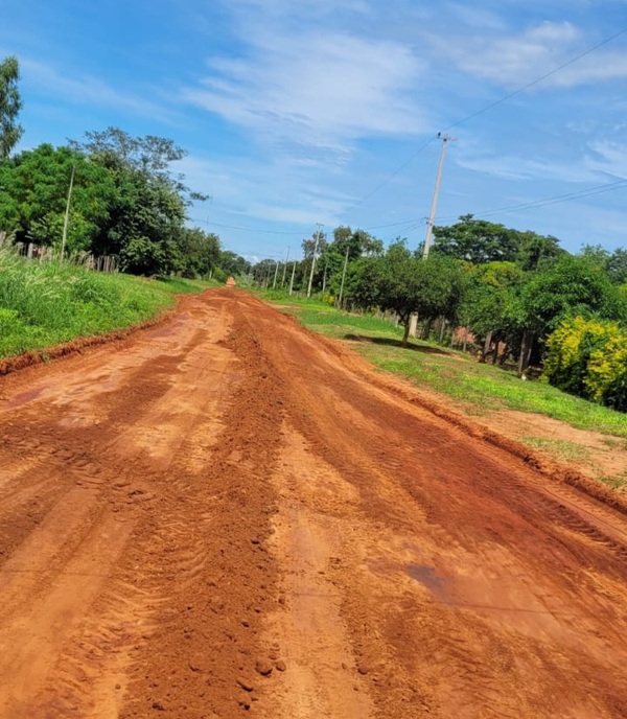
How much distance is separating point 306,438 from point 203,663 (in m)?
4.68

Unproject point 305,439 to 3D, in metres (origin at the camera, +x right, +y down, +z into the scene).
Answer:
(-0.10, 0.97, 7.49)

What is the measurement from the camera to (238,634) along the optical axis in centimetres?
320

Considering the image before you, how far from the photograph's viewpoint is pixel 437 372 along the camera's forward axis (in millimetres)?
17547

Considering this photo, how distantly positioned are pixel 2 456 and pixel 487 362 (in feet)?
108

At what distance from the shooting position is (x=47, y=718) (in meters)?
2.49

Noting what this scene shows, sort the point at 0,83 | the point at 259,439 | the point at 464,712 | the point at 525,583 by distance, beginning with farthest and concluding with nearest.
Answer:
the point at 0,83 > the point at 259,439 > the point at 525,583 > the point at 464,712

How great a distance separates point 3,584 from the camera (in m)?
3.36

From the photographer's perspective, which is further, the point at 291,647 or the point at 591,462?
the point at 591,462

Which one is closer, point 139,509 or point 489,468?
point 139,509

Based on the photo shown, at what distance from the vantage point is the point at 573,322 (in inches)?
848

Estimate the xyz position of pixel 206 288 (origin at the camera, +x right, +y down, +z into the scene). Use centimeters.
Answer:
(-1130, -744, 6512)

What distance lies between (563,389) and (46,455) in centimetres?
1888

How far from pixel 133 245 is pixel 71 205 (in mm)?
7322

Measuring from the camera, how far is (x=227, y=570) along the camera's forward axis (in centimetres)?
385

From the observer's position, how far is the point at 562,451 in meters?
9.04

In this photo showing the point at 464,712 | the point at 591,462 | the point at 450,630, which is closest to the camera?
the point at 464,712

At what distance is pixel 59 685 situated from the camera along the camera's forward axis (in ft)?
8.75

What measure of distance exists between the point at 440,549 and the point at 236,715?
8.53ft

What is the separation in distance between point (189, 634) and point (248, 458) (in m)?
3.16

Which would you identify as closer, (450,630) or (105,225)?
(450,630)

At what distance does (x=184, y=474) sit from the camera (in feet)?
18.1

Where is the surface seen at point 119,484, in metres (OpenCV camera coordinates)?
(-1.59, 1.03, 5.07)
